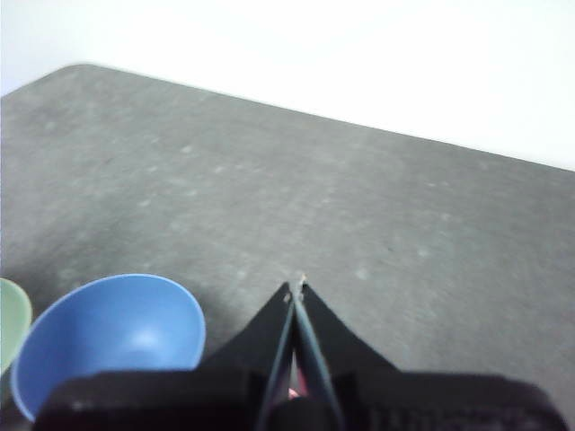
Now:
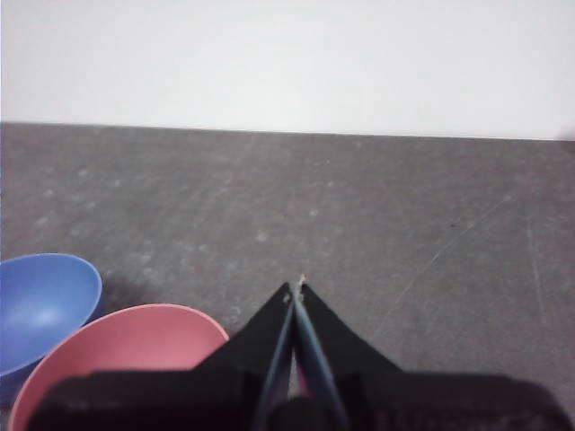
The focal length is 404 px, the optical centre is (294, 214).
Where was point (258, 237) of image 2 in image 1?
[358, 273]
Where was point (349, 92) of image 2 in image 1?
[486, 102]
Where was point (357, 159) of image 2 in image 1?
[480, 187]
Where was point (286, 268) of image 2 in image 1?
[387, 323]
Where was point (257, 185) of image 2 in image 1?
[362, 201]
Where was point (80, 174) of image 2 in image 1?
[183, 151]
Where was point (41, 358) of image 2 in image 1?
hidden
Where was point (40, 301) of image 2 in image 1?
[140, 315]
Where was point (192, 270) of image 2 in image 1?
hidden
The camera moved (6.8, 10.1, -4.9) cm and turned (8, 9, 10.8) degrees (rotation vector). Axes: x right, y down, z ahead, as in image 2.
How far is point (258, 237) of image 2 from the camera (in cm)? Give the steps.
In image 1: (358, 273)
Lens distortion: small
With the camera's turn undone = (358, 273) rotated by (-8, -9, -10.8) degrees = (311, 323)
Disparity in y = 323 - 237 = 86 px
Pixels from centre = 323 - 214 = 109 px
Depth = (focal length · move down - pixels from centre · move ahead) / disparity = (404 · 10.1 - 109 · (-4.9)) / 86 = (4080.4 - (-534.1)) / 86 = 4614.5 / 86 = 53.7 cm
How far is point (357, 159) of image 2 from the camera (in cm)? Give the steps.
In image 1: (480, 187)
Lens distortion: small
With the camera's turn undone = (480, 187) rotated by (-8, -9, -10.8) degrees = (405, 217)
Disparity in y = 217 - 159 = 58 px
Pixels from centre = 217 - 214 = 3 px
Depth = (focal length · move down - pixels from centre · move ahead) / disparity = (404 · 10.1 - 3 · (-4.9)) / 58 = (4080.4 - (-14.7)) / 58 = 4095.1 / 58 = 70.6 cm
